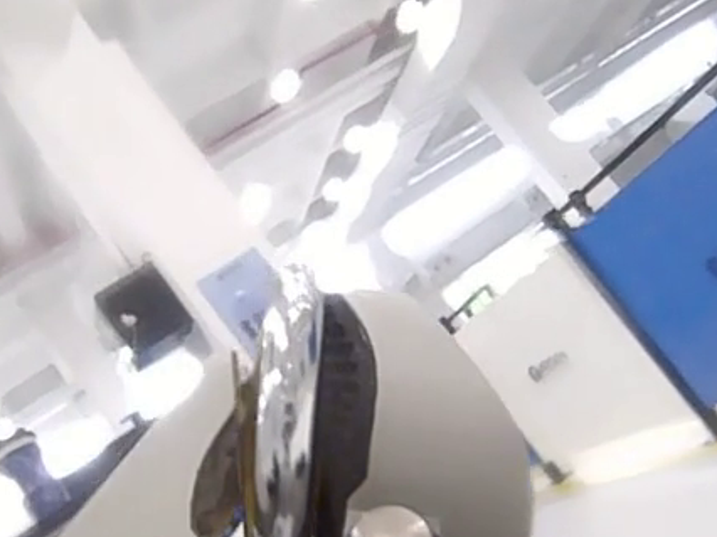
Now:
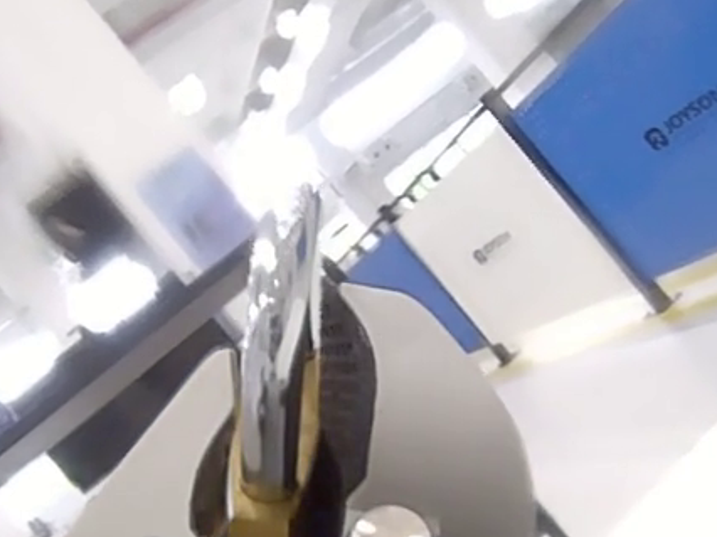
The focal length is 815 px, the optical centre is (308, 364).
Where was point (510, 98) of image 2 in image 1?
[571, 219]
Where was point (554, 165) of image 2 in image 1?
[613, 287]
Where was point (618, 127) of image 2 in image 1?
[678, 252]
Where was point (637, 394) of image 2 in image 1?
[692, 523]
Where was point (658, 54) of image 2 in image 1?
out of view
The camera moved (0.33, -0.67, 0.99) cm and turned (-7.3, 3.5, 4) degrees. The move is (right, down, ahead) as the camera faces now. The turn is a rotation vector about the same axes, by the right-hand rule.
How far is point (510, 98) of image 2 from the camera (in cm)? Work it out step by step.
Match in image 1: (571, 219)
Lens distortion: small
With the camera's turn undone = (571, 219) rotated by (7.3, -3.5, -4) degrees = (510, 96)
Disparity in y = 96 − 98 = -2 px, too small to triangulate
Estimated depth ≈ 323.6 cm
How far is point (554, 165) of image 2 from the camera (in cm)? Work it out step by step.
Match in image 1: (613, 287)
Lens distortion: small
With the camera's turn undone = (613, 287) rotated by (7.3, -3.5, -4) degrees = (554, 164)
Disparity in y = 164 − 165 = -1 px, too small to triangulate
Estimated depth ≈ 330.8 cm
